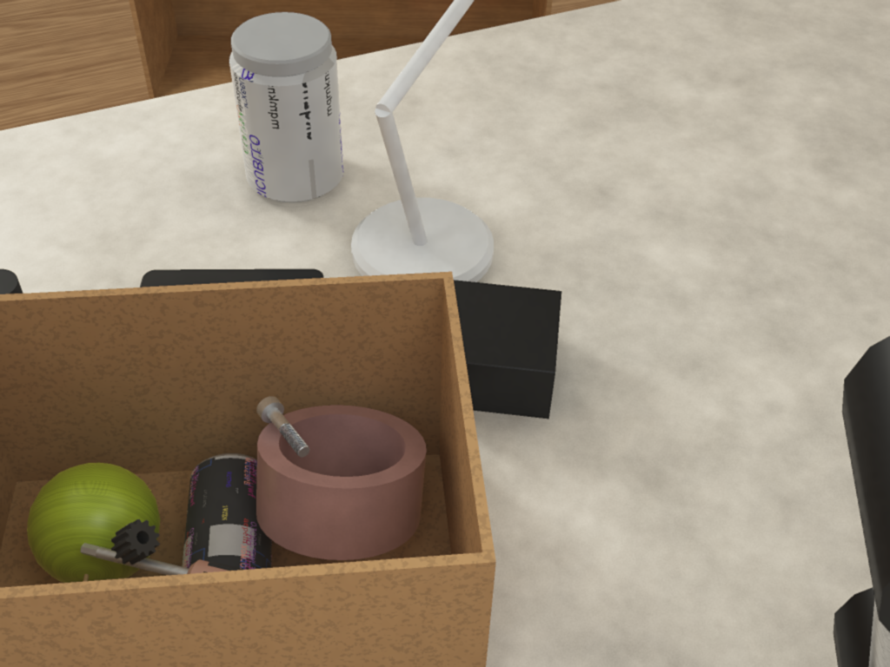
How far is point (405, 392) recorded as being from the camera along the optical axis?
2.243 ft

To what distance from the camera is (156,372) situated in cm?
64.7

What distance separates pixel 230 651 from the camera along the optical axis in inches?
20.24

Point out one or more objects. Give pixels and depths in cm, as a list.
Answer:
- box (509,346): 74.2 cm
- jar (288,106): 85.6 cm

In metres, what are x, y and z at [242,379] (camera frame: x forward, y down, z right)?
(0.660, 0.029, -0.128)

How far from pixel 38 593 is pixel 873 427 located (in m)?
0.354

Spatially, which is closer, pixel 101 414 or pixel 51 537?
pixel 51 537

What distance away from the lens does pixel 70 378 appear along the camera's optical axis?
64.4 cm

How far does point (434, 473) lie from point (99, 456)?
22.5 cm

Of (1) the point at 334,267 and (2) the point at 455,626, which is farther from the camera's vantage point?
(1) the point at 334,267

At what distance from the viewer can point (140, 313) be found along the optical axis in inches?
24.08

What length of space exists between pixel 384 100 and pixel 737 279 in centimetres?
34.4

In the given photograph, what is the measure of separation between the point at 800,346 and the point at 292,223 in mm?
436

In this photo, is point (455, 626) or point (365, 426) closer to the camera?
point (455, 626)

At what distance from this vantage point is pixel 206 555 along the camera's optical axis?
0.612 m

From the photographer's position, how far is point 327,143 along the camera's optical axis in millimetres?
902

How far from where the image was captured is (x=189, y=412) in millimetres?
677

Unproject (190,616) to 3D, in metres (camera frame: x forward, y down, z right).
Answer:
(0.487, 0.132, -0.119)
